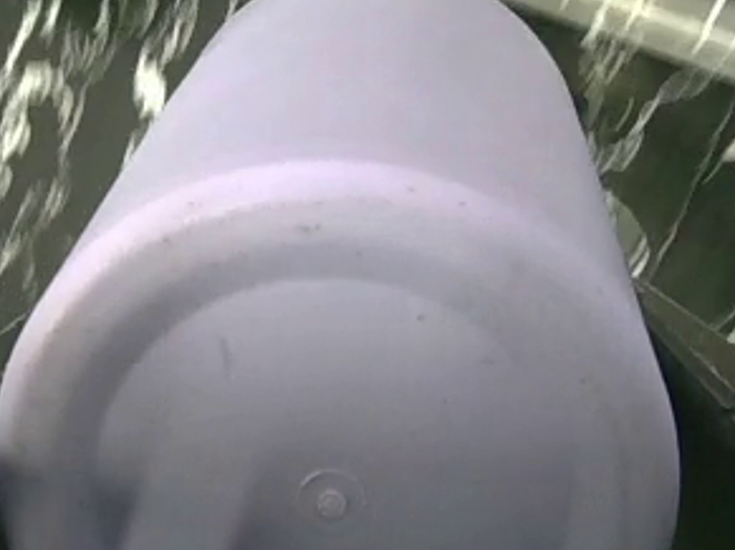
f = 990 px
[INFO] the surface at <213, 1>-the surface at <119, 218> closer to camera: The surface at <119, 218>.
[INFO] which farther the surface at <468, 54> vs the surface at <258, 258>: The surface at <468, 54>.
[INFO] straight-line distance the surface at <258, 258> to the surface at <324, 44>: 4.1 cm.
[INFO] real distance the surface at <122, 311> to the surface at <468, 54>: 5.4 cm.
[INFO] the surface at <324, 44> distance from lens: 11.1 cm.
[INFO] the surface at <122, 311> observed depth: 8.1 cm.
[INFO] the surface at <574, 21> z distance from camera: 41.0 cm.
